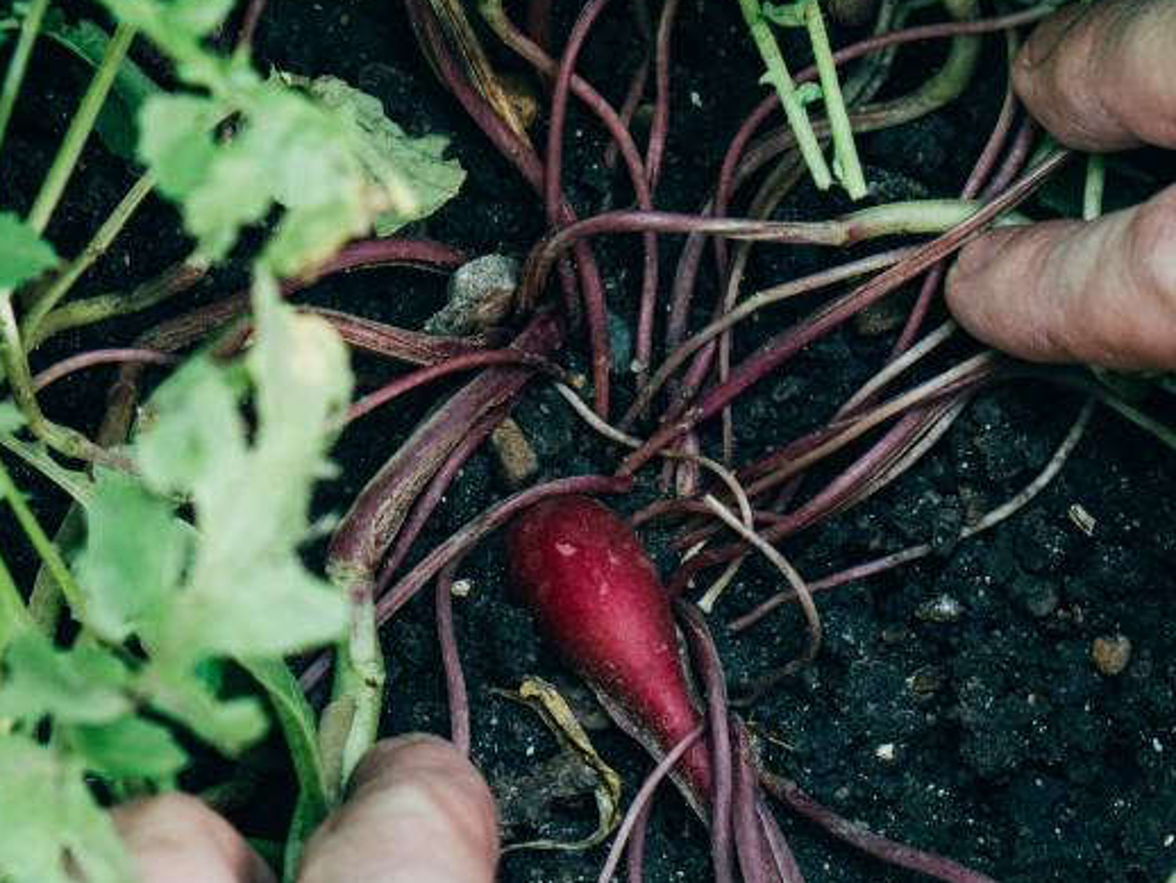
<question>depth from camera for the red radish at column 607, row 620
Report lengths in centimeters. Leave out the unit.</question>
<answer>33.7</answer>
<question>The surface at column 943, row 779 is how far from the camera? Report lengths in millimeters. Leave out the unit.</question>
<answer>356</answer>
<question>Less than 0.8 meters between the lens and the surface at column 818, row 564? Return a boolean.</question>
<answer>True</answer>
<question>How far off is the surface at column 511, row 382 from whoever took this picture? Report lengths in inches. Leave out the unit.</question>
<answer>13.8</answer>
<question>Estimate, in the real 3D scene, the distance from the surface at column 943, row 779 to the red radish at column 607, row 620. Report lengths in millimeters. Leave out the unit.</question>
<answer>55</answer>
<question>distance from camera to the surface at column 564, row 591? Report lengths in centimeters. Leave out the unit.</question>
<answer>33.9</answer>
